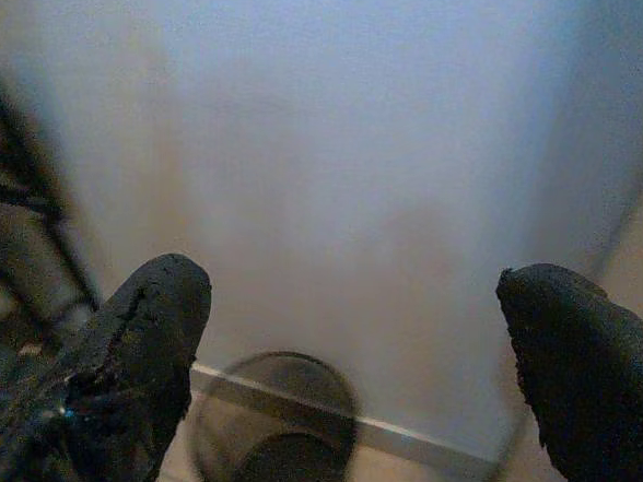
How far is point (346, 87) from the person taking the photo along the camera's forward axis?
1.413 feet

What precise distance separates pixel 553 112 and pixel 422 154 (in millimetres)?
119

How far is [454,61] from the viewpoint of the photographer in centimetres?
38.2

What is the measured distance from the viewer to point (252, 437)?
837 mm

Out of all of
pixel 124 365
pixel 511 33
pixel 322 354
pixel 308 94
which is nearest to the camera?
pixel 124 365

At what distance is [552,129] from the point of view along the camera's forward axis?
0.384 metres

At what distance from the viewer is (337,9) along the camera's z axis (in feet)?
1.281

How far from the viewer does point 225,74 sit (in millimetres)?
468

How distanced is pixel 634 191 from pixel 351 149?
258 millimetres

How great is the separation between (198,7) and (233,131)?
0.422 ft

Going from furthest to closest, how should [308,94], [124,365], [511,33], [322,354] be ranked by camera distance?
[322,354]
[308,94]
[511,33]
[124,365]

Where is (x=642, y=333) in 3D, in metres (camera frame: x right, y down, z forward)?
(0.049, 0.014, 0.070)

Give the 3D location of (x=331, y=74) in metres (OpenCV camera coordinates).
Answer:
(0.009, -0.158, 0.427)

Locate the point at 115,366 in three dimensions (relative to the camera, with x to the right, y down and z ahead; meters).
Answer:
(-0.029, 0.018, 0.063)

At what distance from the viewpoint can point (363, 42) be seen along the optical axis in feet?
1.310

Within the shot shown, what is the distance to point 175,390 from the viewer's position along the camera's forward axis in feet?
0.249

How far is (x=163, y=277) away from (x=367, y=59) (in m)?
0.372

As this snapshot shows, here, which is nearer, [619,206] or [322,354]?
[619,206]

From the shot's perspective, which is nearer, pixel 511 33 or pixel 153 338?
pixel 153 338

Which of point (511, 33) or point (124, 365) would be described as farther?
point (511, 33)

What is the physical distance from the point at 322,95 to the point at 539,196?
230 mm

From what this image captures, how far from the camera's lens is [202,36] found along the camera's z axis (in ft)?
1.487

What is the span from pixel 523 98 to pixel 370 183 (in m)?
0.169
